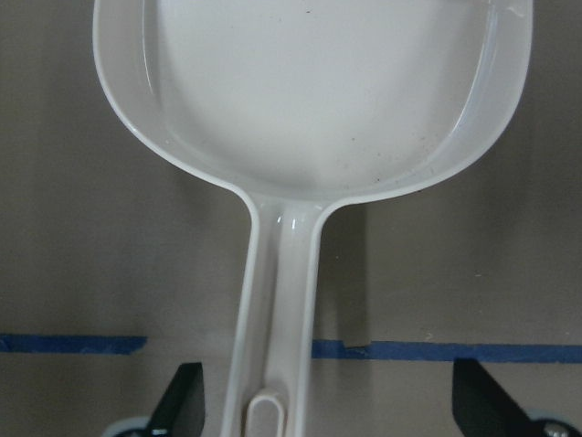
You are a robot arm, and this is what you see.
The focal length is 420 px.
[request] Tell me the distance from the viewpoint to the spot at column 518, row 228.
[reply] approximately 24.4 cm
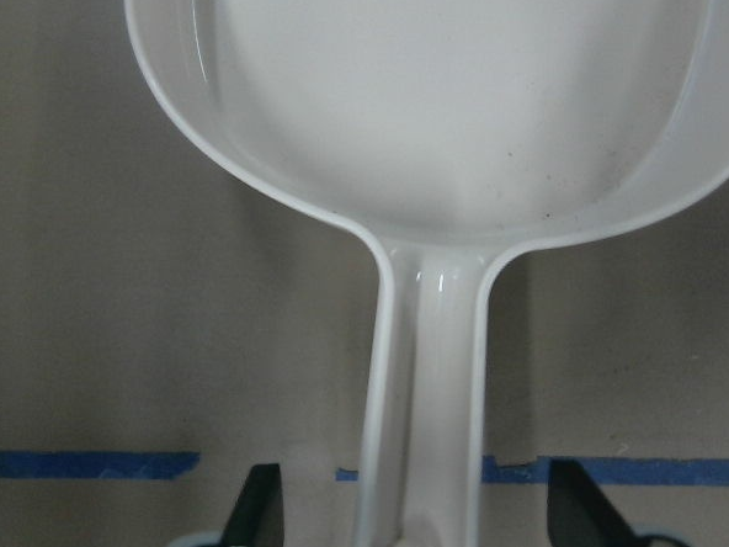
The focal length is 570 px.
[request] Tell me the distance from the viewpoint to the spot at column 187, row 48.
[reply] approximately 22.1 cm
